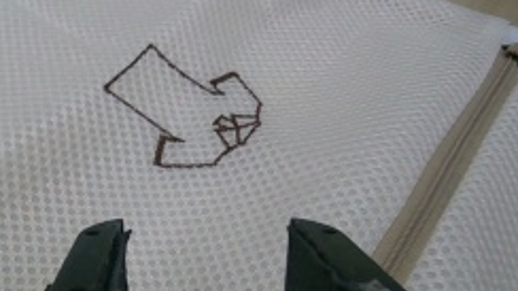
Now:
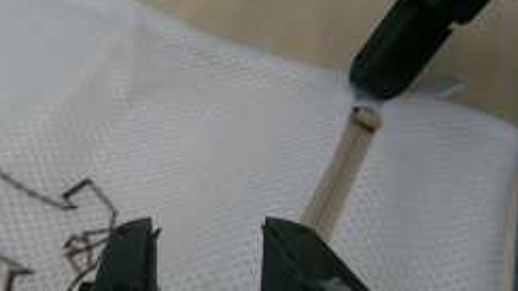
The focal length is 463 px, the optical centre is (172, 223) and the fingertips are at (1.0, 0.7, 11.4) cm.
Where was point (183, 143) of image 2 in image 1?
[326, 55]
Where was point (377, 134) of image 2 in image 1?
out of view
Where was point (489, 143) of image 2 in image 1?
out of view
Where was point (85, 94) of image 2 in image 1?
out of view
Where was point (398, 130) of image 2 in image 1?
out of view
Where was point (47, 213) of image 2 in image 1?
[197, 94]
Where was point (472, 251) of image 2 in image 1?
out of view
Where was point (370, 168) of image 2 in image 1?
out of view
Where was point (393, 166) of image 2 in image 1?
out of view
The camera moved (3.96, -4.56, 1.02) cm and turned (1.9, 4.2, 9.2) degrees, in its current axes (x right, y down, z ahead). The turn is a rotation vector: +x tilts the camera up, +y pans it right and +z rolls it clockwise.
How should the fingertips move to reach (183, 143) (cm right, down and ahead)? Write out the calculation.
Same point in image 1: (326, 55)
Lens distortion: small
Corrected for the turn = (326, 55) rotated by (-1.9, -4.2, -9.2) degrees = (261, 56)
Parallax in y = 56 − 143 = -87 px
Pixels from centre = 56 − 223 = -167 px
Depth = (focal length × move down − pixels from centre × move ahead) ÷ parallax = (463 × (-4.56) − (-167) × 1.02) ÷ (-87) = (-2111.28 − (-170.34)) ÷ (-87) = -1940.94 ÷ (-87) = 22.3 cm
Right of the camera = (x − centre x) × depth ÷ focal length = (183 − 172) × 22.3 ÷ 463 = 0.5 cm
Down from the camera = (y − centre y) × depth ÷ focal length = (143 − 223) × 22.3 ÷ 463 = -3.9 cm
From the fingertips = (right, down, depth) − fingertips = (0.5, -3.9, 22.3) − (1.0, 0.7, 11.4) = (-0.5, -4.6, 10.9) cm
Between the fingers? no
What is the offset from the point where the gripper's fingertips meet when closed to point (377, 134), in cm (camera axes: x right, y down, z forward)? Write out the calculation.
Same point in image 1: out of view, so can't triangulate
Depth by eye ≈ 21.7 cm
Right of the camera = (x − centre x) × depth ÷ focal length = (377 − 172) × 21.7 ÷ 463 = 9.6 cm
Down from the camera = (y − centre y) × depth ÷ focal length = (134 − 223) × 21.7 ÷ 463 = -4.2 cm
From the fingertips = (right, down, depth) − fingertips = (9.6, -4.2, 21.7) − (1.0, 0.7, 11.4) = (8.6, -4.9, 10.3) cm
Between the fingers? no
